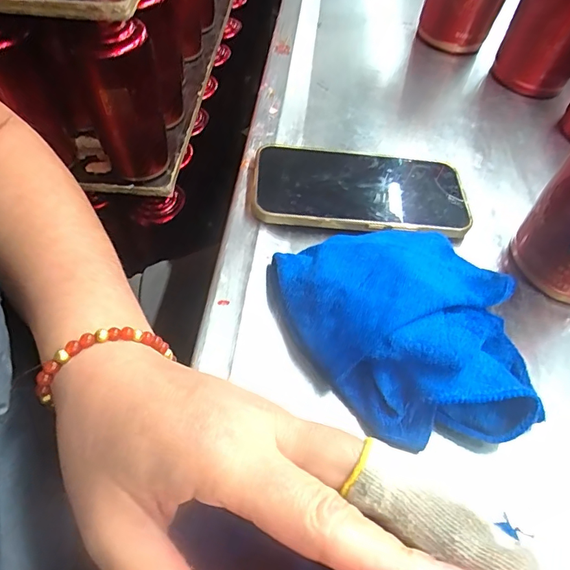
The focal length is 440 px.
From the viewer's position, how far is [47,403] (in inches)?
7.64

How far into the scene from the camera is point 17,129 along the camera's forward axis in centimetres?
30.0

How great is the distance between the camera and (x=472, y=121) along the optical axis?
40.3 centimetres

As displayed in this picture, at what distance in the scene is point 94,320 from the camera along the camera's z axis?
202mm

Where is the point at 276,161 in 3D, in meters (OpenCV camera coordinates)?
(-0.006, -0.096, 0.344)

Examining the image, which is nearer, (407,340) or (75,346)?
(75,346)

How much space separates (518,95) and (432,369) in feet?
1.107

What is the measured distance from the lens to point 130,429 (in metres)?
0.150

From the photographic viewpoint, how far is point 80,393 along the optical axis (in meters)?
0.172

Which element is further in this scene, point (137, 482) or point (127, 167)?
point (127, 167)

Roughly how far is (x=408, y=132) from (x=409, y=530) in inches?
13.39

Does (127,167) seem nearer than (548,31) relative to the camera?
No

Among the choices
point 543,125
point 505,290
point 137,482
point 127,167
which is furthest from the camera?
point 127,167

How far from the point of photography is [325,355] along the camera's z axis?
9.75 inches

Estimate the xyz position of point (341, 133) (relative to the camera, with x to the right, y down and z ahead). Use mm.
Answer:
(49, -132, 387)

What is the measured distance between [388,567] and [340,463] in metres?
0.032

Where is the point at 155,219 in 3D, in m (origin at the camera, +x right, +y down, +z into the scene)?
(-0.180, -0.091, 0.617)

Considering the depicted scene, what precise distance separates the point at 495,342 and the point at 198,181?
67.5cm

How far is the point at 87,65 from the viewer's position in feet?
1.443

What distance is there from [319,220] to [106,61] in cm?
29.5

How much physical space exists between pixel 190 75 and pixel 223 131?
12.8 cm

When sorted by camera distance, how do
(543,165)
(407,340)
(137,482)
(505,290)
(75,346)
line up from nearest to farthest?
(137,482) < (75,346) < (407,340) < (505,290) < (543,165)

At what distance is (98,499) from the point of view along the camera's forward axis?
0.148 m
